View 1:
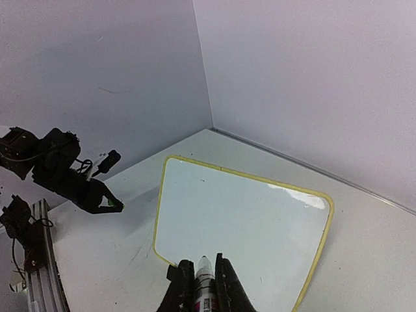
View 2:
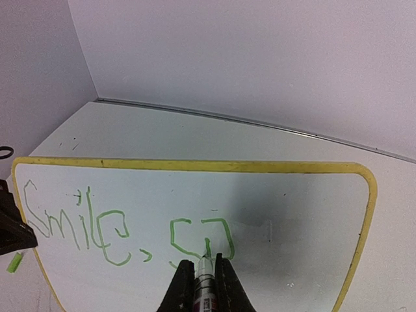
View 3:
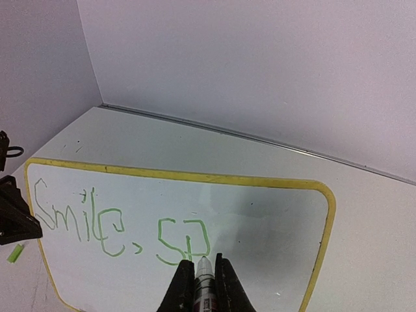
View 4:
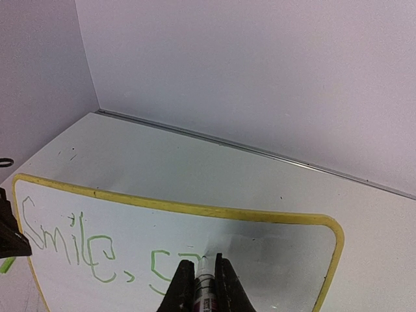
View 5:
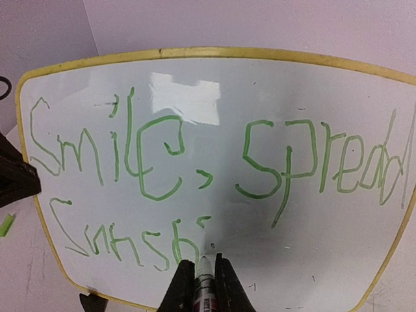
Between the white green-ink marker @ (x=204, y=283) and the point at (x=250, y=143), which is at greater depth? the point at (x=250, y=143)
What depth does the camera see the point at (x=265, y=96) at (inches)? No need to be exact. 4 inches
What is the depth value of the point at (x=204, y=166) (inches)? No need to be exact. 5 inches
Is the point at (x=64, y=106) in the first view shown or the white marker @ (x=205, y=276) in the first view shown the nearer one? the white marker @ (x=205, y=276) in the first view shown
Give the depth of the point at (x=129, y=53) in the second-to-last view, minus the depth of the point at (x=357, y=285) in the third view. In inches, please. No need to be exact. 11 inches
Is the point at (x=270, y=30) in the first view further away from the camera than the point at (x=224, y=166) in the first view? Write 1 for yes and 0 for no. 0
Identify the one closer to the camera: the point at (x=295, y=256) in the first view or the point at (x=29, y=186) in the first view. the point at (x=295, y=256) in the first view
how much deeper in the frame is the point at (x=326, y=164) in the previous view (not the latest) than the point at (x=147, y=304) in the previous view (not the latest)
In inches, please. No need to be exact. 12 inches
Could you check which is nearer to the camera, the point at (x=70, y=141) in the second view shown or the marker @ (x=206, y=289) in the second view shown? the marker @ (x=206, y=289) in the second view shown
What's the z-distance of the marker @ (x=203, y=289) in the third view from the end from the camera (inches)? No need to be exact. 3 inches
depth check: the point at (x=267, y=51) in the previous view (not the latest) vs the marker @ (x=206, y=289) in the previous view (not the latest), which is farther the point at (x=267, y=51) in the previous view (not the latest)
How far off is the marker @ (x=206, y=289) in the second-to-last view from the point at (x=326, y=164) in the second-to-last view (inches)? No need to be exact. 19 inches
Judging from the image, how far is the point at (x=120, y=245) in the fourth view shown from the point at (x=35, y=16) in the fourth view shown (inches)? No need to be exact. 25 inches
